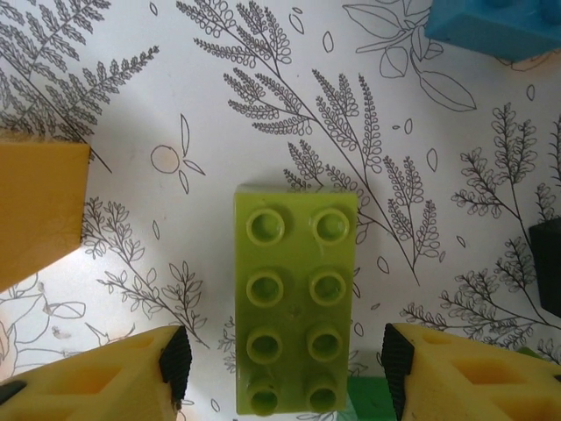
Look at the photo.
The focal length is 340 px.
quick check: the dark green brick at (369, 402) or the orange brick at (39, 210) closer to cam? orange brick
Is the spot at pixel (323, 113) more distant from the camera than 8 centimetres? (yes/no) Yes.
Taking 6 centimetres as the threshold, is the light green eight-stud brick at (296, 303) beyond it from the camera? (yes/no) Yes.
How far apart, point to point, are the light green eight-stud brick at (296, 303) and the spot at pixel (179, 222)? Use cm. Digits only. 4.3
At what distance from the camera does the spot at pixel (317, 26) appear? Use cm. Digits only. 9.7
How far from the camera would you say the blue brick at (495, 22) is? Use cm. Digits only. 8.4
